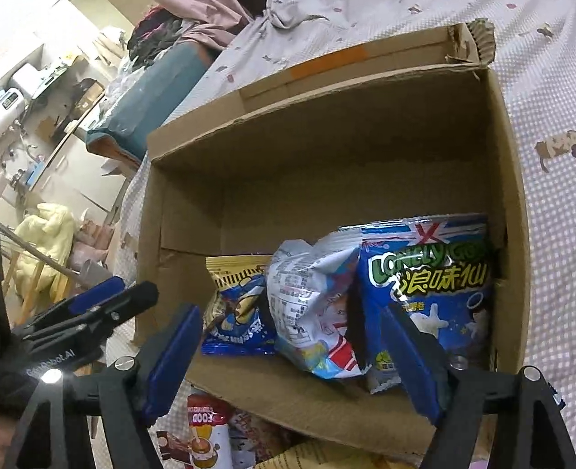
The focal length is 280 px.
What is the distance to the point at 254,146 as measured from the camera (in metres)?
0.20

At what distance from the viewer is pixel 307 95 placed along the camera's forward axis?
0.14 metres

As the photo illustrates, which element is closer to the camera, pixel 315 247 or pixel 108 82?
pixel 315 247

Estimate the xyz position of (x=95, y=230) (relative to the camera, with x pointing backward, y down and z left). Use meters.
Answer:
(-1.913, -0.030, 1.589)

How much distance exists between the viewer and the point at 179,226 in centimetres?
26.5

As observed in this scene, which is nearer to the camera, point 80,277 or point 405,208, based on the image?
point 405,208

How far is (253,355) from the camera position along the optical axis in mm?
231

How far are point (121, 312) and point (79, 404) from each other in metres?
0.10

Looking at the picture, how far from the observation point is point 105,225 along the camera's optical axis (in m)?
2.02

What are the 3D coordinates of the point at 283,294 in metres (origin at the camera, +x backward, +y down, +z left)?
(-0.158, 0.034, 0.003)

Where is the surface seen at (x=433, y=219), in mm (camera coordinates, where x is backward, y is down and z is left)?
(-161, -9, -93)

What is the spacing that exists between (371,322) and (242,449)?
5.38 inches

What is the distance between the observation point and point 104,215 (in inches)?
85.23

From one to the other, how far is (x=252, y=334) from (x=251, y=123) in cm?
16.6

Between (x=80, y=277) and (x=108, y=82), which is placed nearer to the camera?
(x=80, y=277)

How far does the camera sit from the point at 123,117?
43.2 cm

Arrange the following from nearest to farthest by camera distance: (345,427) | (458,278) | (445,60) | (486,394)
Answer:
(486,394)
(345,427)
(458,278)
(445,60)

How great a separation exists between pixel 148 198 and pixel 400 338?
23.7cm

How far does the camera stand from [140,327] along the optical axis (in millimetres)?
219

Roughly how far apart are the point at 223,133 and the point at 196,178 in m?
0.10

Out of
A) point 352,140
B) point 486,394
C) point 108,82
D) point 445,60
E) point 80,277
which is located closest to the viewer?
point 486,394

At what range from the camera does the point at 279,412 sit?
13.9 cm

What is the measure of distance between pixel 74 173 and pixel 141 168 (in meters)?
2.23
